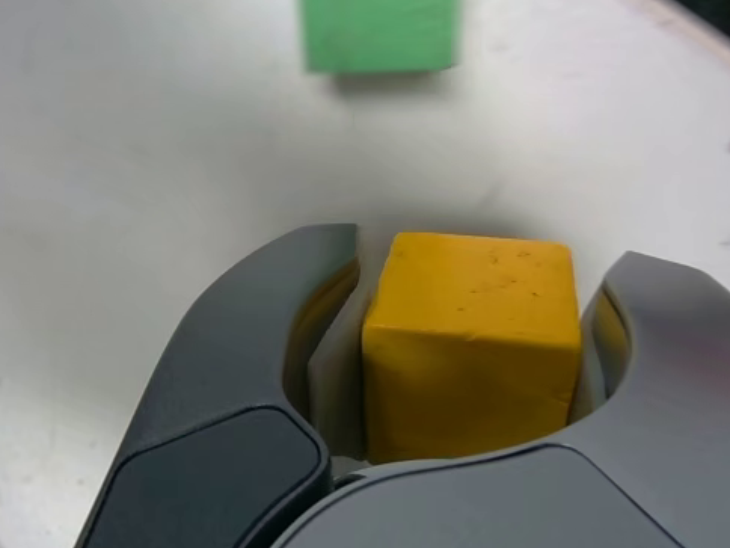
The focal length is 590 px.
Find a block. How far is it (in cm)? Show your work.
Pixel: (379, 2)
Edges: (302, 8), (457, 8)
Apparent size = 457 - 302 = 155 px
Real size ≈ 3.8 cm
Distance from the camera = focal length · real size / apparent size = 590 · 3.8 / 155 = 14.5 cm
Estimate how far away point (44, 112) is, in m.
0.20
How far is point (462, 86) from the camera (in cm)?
18.7
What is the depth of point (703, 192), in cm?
19.8
